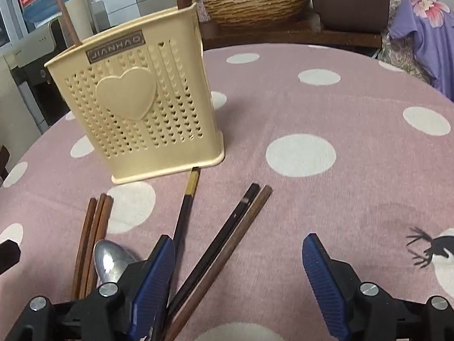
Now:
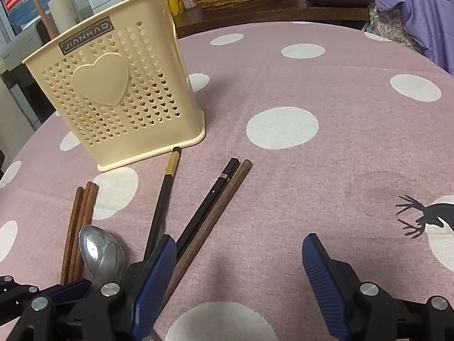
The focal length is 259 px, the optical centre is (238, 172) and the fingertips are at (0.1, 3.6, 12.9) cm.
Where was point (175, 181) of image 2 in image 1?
[195, 202]
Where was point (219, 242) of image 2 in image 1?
[240, 265]
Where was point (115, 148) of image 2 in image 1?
[132, 162]
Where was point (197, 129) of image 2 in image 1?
[216, 150]
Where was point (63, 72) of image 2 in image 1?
[87, 81]
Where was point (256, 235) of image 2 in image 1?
[276, 260]
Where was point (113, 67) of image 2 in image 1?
[141, 82]
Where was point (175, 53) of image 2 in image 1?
[202, 74]
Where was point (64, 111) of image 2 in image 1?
[84, 120]
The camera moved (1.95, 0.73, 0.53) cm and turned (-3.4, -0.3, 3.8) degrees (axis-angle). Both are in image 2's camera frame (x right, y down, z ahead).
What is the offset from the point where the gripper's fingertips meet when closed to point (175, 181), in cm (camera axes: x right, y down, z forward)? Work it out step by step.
Match in image 1: (195, 202)
Lens distortion: small
Without the rotation = (195, 202) rotated by (3.4, 0.3, -3.8) degrees = (198, 189)
Shift in x = 198 − 175 = 23 px
Pixels from centre = 198 − 238 = -40 px
Depth = (focal length × move right − pixels from centre × move ahead) / shift = (259 × 1.95 − (-40) × 0.53) / 23 = (505.05 − (-21.2)) / 23 = 526.25 / 23 = 22.9 cm
Right of the camera = (x − centre x) × depth / focal length = (175 − 238) × 22.9 / 259 = -5.6 cm
Down from the camera = (y − centre y) × depth / focal length = (181 − 172) × 22.9 / 259 = 0.8 cm
From the fingertips = (right, down, depth) − fingertips = (-5.6, 0.8, 22.9) − (0.1, 3.6, 12.9) = (-5.7, -2.8, 10.0) cm
Between the fingers? no
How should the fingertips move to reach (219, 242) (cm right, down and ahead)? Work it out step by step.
Match in image 1: (240, 265)
Lens distortion: small
Without the rotation = (240, 265) rotated by (3.4, 0.3, -3.8) degrees = (247, 248)
Shift in x = 247 − 219 = 28 px
Pixels from centre = 247 − 238 = 9 px
Depth = (focal length × move right − pixels from centre × move ahead) / shift = (259 × 1.95 − 9 × 0.53) / 28 = (505.05 − 4.77) / 28 = 500.28 / 28 = 17.9 cm
Right of the camera = (x − centre x) × depth / focal length = (219 − 238) × 17.9 / 259 = -1.3 cm
Down from the camera = (y − centre y) × depth / focal length = (242 − 172) × 17.9 / 259 = 4.8 cm
From the fingertips = (right, down, depth) − fingertips = (-1.3, 4.8, 17.9) − (0.1, 3.6, 12.9) = (-1.4, 1.2, 5.0) cm
Between the fingers? no
